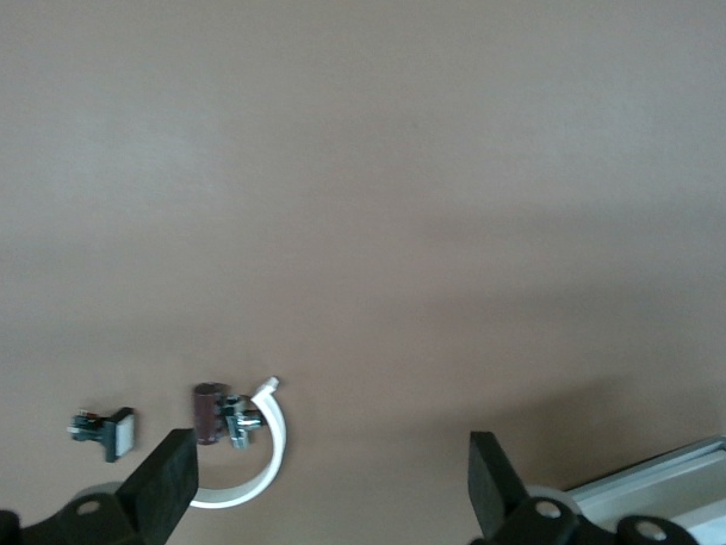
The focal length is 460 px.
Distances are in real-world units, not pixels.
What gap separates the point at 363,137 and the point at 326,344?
0.220m

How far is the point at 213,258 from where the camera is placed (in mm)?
483

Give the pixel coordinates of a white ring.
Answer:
(264, 462)

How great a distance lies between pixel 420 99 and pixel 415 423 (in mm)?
351

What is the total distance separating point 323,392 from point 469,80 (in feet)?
1.185

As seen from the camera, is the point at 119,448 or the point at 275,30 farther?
the point at 119,448

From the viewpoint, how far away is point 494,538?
0.305 ft

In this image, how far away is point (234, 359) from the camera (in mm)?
505

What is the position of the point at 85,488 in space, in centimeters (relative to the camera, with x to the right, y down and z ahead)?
(-32.4, 25.2, 52.8)

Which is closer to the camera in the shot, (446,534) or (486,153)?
(486,153)

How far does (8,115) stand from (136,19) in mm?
157

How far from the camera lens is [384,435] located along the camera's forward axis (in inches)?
20.78

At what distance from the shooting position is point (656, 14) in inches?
17.77

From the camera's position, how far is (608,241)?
0.493m

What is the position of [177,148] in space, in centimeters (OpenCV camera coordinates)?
(-18.6, -12.4, 46.1)

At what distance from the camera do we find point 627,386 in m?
0.526

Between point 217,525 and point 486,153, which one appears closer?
point 486,153

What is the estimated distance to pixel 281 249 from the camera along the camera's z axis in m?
0.483
